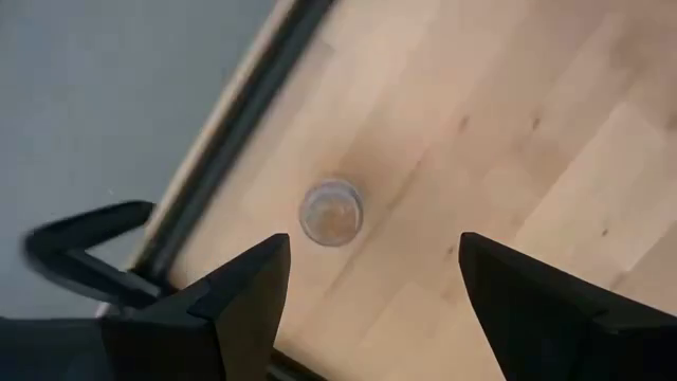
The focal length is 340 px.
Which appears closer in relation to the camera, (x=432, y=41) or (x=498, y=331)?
(x=498, y=331)

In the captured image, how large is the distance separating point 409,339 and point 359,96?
19.1 centimetres

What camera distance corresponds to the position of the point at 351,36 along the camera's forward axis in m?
0.23

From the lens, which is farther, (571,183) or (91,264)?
(571,183)

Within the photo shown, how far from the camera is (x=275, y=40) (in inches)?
8.76

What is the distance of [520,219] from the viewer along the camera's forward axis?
255 millimetres

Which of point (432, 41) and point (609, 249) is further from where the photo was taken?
point (609, 249)

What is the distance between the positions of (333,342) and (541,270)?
8.99 inches

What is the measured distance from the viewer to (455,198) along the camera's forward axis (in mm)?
253

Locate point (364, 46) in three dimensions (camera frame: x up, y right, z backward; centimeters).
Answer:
(10.2, 1.6, -23.6)

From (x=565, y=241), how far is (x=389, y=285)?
137 millimetres

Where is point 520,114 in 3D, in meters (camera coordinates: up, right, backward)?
(0.056, 0.128, -0.242)

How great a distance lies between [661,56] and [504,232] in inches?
6.27

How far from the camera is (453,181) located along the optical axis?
0.25 meters

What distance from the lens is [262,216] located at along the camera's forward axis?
0.26m

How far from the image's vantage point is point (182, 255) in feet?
0.86

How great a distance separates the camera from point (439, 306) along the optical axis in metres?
0.27
